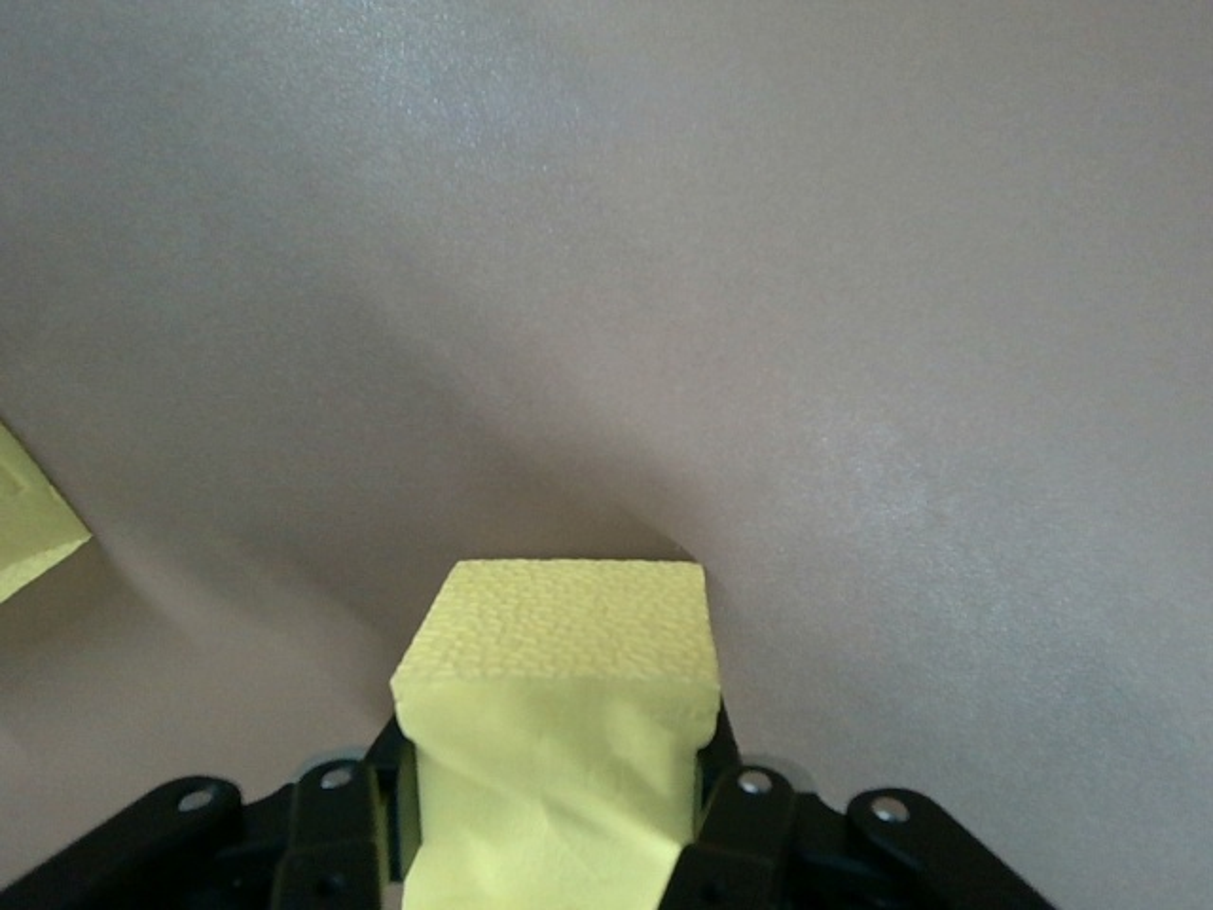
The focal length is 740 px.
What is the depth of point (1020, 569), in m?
0.176
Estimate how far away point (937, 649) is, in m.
0.181
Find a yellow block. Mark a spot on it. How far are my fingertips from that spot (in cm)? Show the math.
Where the fingertips would meet: pixel (566, 740), depth ≈ 16.4 cm
Yellow block: pixel (558, 681), depth ≈ 12.5 cm
Forward = object depth - fingertip depth = 12.5 - 16.4 = -3.9 cm
Right of the fingertips ≈ 0.1 cm
Down from the fingertips ≈ -2.5 cm
Straight-line distance = √(forward² + right² + down²) = √((-3.9)² + 0.1² + (-2.5)²) = 4.6 cm
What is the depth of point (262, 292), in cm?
17.4
